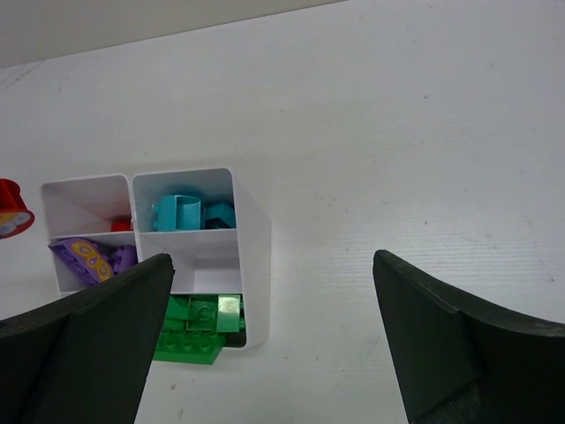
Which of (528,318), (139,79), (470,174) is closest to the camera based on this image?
(528,318)

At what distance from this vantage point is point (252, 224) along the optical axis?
329 mm

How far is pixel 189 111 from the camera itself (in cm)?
47.7

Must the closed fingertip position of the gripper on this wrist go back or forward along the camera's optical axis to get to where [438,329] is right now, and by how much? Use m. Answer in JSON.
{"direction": "back", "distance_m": 0.063}

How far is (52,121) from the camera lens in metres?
0.529

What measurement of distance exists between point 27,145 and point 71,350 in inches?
22.89

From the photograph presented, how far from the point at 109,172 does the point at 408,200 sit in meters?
0.390

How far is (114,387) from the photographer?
0.321 feet

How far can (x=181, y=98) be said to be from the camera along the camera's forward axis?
0.487 metres

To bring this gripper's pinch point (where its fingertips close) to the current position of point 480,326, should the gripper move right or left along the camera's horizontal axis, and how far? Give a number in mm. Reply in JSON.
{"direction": "right", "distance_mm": 45}

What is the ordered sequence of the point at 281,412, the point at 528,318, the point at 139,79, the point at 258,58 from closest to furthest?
1. the point at 528,318
2. the point at 281,412
3. the point at 258,58
4. the point at 139,79

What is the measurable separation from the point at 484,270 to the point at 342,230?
0.145 metres

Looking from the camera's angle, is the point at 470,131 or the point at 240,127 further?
the point at 240,127

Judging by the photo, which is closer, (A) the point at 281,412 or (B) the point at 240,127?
(A) the point at 281,412

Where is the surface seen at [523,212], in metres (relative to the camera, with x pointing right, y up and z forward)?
(0.244, 0.002, 0.350)

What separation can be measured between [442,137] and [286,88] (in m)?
0.202

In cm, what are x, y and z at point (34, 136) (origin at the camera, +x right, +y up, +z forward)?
(-38.2, 12.0, 52.9)

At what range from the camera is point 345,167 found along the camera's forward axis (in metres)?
0.405

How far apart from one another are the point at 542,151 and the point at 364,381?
0.988ft

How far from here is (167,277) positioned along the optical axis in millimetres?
142

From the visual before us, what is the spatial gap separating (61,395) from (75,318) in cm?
1.6

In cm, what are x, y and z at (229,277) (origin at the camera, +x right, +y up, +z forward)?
(-6.1, -7.1, 39.3)

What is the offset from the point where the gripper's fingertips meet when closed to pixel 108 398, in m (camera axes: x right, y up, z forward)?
(-0.043, -0.031, -0.055)

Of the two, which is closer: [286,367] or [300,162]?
[286,367]

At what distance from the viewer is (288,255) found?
39.0cm

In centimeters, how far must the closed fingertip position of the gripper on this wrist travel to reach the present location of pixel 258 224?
19.9

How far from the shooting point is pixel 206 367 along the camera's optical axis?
0.374 metres
